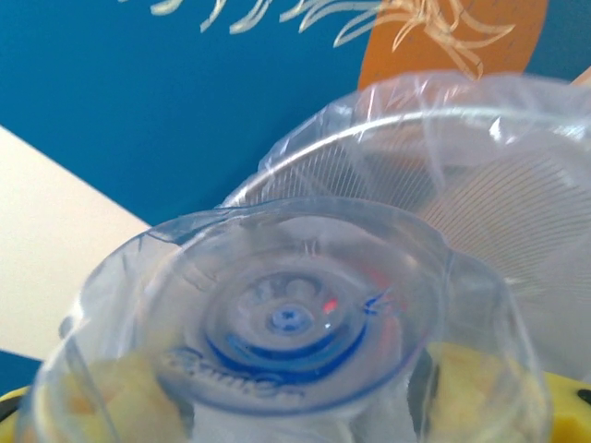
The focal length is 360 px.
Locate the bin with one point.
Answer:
(416,120)

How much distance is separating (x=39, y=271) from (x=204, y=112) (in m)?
0.13

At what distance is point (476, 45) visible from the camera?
0.25 metres

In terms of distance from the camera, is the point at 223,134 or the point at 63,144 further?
the point at 223,134

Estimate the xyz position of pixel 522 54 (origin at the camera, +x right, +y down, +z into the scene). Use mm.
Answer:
(172, -126, 273)

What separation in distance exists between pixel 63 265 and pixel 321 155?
0.16m

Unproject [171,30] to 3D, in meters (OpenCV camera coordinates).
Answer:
(-0.058, -0.089, 0.168)

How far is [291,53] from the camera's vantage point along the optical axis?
19.8 cm

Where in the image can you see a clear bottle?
(286,313)

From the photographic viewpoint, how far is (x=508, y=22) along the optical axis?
0.820 feet

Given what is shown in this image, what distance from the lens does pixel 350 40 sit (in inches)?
8.19

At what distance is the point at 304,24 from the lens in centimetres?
19.2

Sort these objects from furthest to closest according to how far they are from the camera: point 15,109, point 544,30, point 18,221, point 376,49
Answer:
point 544,30, point 376,49, point 18,221, point 15,109

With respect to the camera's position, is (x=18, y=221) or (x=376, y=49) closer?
(x=18, y=221)

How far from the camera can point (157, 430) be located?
69 millimetres

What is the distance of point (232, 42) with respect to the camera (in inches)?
7.17

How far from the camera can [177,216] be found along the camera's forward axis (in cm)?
22.4

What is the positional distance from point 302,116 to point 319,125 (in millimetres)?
31
